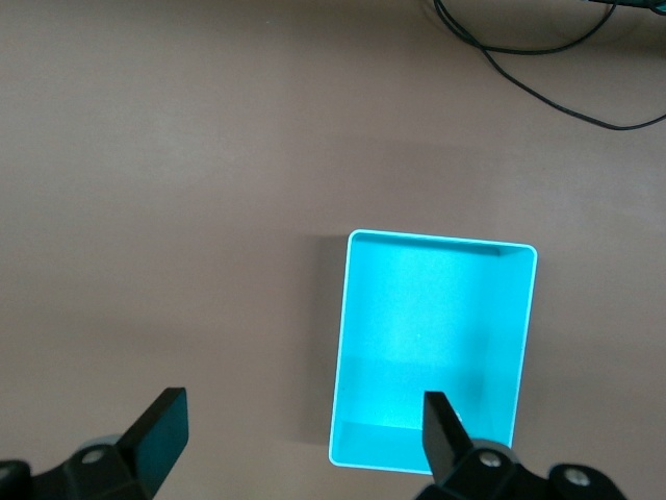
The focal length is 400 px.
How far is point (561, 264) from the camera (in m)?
0.60
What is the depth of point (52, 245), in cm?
62.7
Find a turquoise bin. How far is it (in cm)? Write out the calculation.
Location: (435, 306)
Edges: (339, 346), (523, 363)
Apparent span = √((523 - 339)² + (363 - 346)²) = 185 px
Physical span ≈ 26.0 cm
Depth = focal length × physical span / apparent span = 400 × 26.0 / 185 = 56.2 cm
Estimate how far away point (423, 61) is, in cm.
58.3
